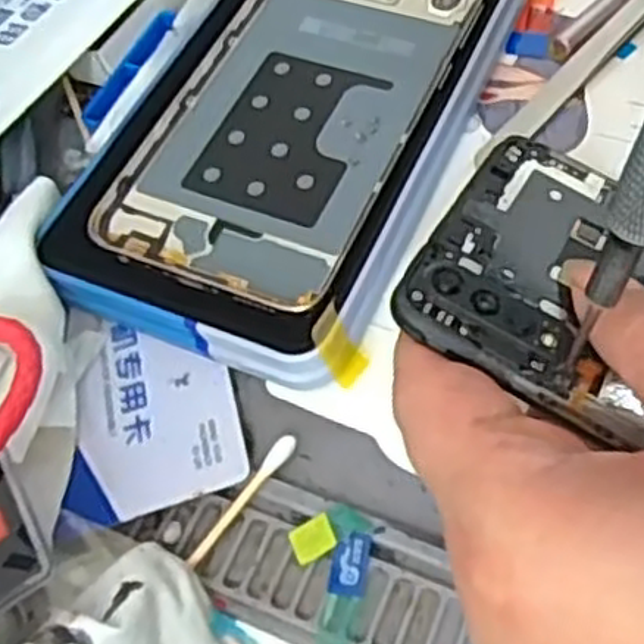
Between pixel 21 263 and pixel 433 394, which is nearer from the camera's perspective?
pixel 433 394

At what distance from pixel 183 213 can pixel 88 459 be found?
72mm

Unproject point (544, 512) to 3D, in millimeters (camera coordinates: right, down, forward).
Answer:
(38, 32, 161)

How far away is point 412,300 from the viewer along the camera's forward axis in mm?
207

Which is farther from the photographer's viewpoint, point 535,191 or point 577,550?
point 535,191

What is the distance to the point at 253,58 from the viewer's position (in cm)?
30.0

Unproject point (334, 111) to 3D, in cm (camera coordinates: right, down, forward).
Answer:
(0.4, -6.6, 28.6)

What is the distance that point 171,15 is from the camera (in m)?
0.320

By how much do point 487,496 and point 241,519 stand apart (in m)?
0.092

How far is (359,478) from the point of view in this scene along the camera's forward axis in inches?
9.65

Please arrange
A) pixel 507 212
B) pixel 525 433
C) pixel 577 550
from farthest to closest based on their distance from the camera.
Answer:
1. pixel 507 212
2. pixel 525 433
3. pixel 577 550

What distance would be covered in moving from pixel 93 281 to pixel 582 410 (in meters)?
0.139

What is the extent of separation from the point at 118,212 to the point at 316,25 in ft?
0.298

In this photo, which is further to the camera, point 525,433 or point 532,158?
point 532,158

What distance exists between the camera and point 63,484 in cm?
24.8

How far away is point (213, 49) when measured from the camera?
0.301 metres

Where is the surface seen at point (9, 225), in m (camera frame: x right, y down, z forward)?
(-0.087, -0.028, 0.272)

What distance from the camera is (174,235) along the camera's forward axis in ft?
0.897

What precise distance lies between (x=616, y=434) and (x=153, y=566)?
0.360ft

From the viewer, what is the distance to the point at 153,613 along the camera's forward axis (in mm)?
222

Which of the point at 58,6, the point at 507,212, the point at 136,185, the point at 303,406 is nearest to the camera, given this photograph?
the point at 507,212

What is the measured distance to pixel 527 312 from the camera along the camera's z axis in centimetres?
20.7
